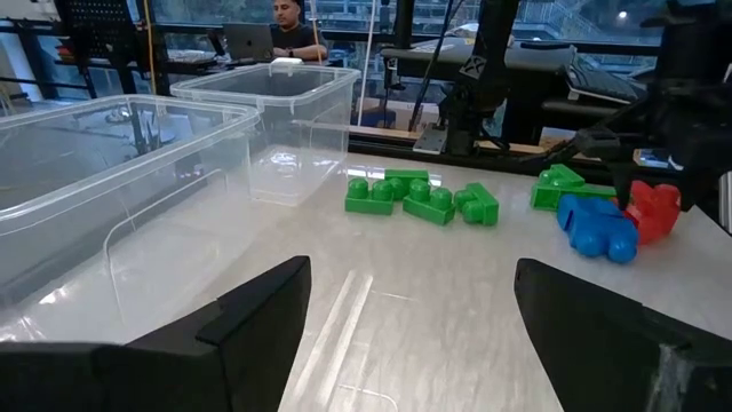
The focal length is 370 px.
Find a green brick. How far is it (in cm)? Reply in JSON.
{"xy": [372, 201], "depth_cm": 48.1}
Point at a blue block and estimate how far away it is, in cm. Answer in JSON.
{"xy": [601, 230], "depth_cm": 40.0}
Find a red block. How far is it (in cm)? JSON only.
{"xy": [654, 207], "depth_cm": 42.9}
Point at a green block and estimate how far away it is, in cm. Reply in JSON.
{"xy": [476, 204], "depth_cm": 46.4}
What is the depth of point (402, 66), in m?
1.004
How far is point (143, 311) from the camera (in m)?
0.296
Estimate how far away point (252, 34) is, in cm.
236.7
